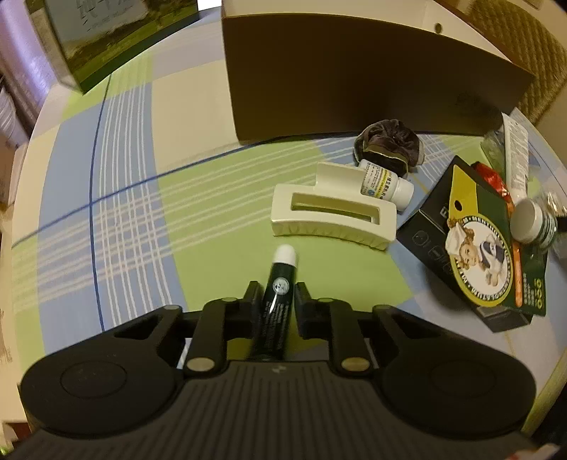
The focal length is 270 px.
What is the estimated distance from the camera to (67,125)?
241 millimetres

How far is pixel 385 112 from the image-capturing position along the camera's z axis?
0.21 metres

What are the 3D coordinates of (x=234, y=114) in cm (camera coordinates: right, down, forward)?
(-3.6, -8.7, 19.4)

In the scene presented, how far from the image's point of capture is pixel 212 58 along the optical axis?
297mm

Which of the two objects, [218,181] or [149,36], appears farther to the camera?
[149,36]

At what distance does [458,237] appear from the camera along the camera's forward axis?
13.4 cm

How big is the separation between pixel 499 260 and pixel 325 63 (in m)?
0.18

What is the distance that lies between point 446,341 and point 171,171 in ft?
0.73

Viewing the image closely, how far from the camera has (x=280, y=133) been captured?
222 mm

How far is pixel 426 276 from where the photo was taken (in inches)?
6.82

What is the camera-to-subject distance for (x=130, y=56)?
30.3cm

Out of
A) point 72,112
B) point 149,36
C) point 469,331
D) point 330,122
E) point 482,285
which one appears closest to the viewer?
point 482,285

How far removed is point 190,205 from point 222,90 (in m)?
0.15

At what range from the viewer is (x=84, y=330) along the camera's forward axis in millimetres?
145

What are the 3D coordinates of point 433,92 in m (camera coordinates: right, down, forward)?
(0.142, -0.122, 0.191)

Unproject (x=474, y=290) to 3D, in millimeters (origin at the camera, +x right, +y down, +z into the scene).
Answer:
(113, 38, 120)

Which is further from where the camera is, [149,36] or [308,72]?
[149,36]

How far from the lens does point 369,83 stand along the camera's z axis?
0.594ft

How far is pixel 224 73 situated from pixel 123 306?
0.27 m

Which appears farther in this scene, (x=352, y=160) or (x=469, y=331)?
(x=352, y=160)

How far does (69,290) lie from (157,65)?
1.010ft

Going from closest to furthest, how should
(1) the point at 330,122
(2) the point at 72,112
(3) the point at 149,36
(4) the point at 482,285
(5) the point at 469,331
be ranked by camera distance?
1. (4) the point at 482,285
2. (5) the point at 469,331
3. (1) the point at 330,122
4. (2) the point at 72,112
5. (3) the point at 149,36

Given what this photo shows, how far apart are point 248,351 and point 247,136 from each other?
0.17 meters
